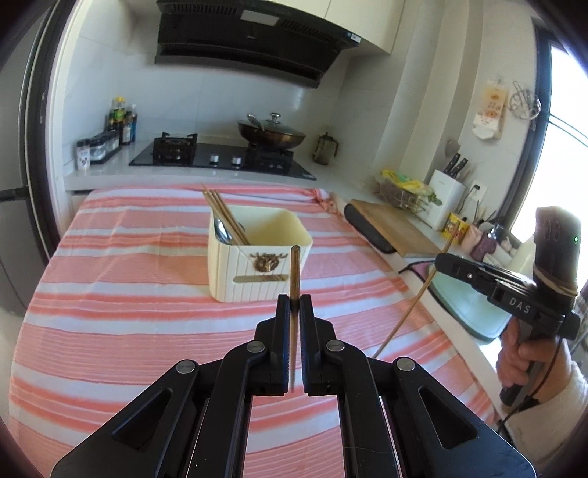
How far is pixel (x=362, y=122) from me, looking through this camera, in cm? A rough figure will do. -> 100 cm
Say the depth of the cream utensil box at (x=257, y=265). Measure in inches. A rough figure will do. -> 13 in
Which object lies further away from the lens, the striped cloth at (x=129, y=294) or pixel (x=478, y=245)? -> Pixel (x=478, y=245)
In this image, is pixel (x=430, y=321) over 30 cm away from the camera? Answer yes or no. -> Yes
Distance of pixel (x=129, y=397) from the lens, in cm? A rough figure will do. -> 18 cm
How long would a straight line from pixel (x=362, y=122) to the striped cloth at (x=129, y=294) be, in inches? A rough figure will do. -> 46 in
